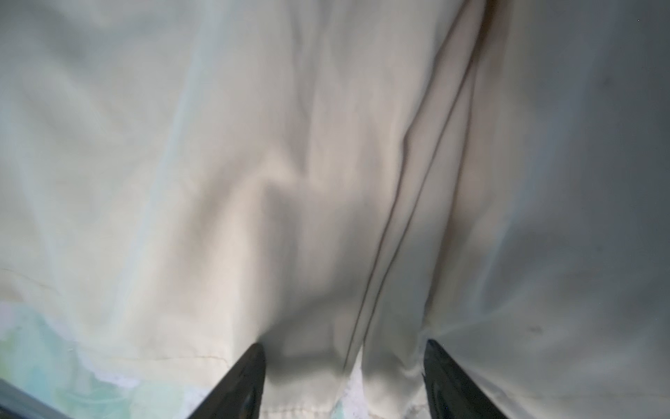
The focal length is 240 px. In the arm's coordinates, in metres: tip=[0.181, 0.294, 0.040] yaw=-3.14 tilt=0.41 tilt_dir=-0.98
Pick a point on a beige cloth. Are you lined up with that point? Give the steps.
Beige cloth: at (308, 176)
Spot straight below the gripper: (341, 337)
Gap right in the picture: about -0.009 m
Gap up in the picture: about 0.064 m
Picture right, in the arm's axes = (cos(yaw), sin(yaw)) = (cos(-3.14), sin(-3.14)) = (-1.000, -0.002)
Picture up, in the arm's axes = (-sin(yaw), cos(yaw)) = (0.002, -1.000)
Move = gap right * picture right + gap up * picture up = -0.009 * (-1.000, -0.002) + 0.064 * (0.002, -1.000) = (0.009, -0.064) m
Goal = tip + move = (0.181, 0.294) + (0.009, -0.064) = (0.190, 0.230) m
Distance to move = sqrt(0.009^2 + (-0.064)^2) = 0.065 m
Lined up (within 0.02 m)? 0.065 >= 0.02, so no
